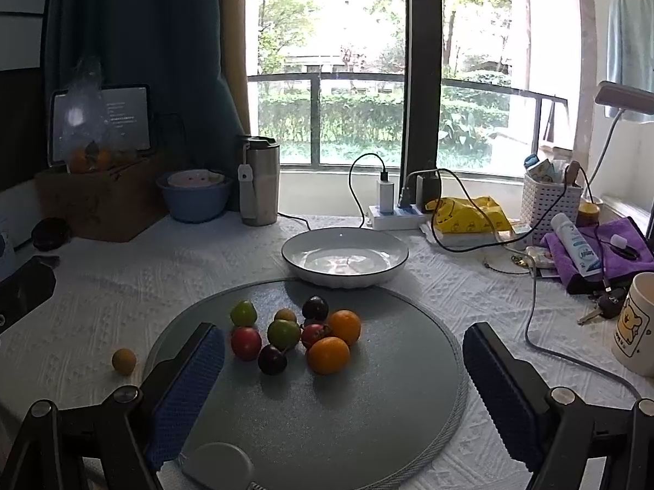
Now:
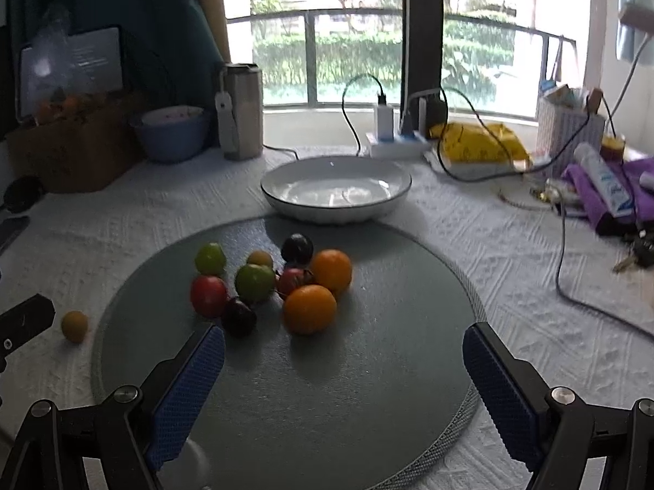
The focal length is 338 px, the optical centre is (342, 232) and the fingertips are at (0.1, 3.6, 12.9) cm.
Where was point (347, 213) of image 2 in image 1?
[354, 280]
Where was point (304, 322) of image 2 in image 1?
[325, 365]
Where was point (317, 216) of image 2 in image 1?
[330, 282]
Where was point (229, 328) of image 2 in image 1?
[264, 368]
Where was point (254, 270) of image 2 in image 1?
[283, 324]
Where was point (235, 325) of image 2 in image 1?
[269, 366]
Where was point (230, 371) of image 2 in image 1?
[265, 399]
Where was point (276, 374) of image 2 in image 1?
[303, 403]
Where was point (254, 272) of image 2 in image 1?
[284, 325]
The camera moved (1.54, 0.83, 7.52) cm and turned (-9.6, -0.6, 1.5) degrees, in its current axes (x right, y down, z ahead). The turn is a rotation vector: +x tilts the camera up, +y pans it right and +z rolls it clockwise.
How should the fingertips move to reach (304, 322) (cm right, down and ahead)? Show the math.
Match in image 1: (325, 365)
Lens distortion: small
Corrected for the turn = (325, 365) rotated by (9.6, 0.6, -1.5) degrees = (332, 303)
Shift in x = 332 − 304 = 28 px
Pixels from centre = 332 − 342 = -10 px
Depth = (focal length × move right − pixels from centre × move ahead) / shift = (338 × 1.54 − (-10) × 7.52) / 28 = (520.52 − (-75.2)) / 28 = 595.72 / 28 = 21.3 cm
Right of the camera ≈ -2.5 cm
Down from the camera ≈ 5.9 cm
From the fingertips = (right, down, depth) − fingertips = (-2.5, 5.9, 21.3) − (0.1, 3.6, 12.9) = (-2.6, 2.3, 8.4) cm
Would closing now pinch that exact spot? no
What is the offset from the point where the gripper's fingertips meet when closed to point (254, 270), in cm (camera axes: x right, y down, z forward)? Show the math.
Match in image 1: (283, 324)
Lens distortion: small
Corrected for the turn = (283, 324) rotated by (9.6, 0.6, -1.5) degrees = (290, 267)
Shift in x = 290 − 254 = 36 px
Pixels from centre = 290 − 342 = -52 px
Depth = (focal length × move right − pixels from centre × move ahead) / shift = (338 × 1.54 − (-52) × 7.52) / 36 = (520.52 − (-391.04)) / 36 = 911.56 / 36 = 25.3 cm
Right of the camera ≈ -6.8 cm
Down from the camera ≈ 3.0 cm
From the fingertips = (right, down, depth) − fingertips = (-6.8, 3.0, 25.3) − (0.1, 3.6, 12.9) = (-6.9, -0.6, 12.4) cm
Would closing now pinch that exact spot? no
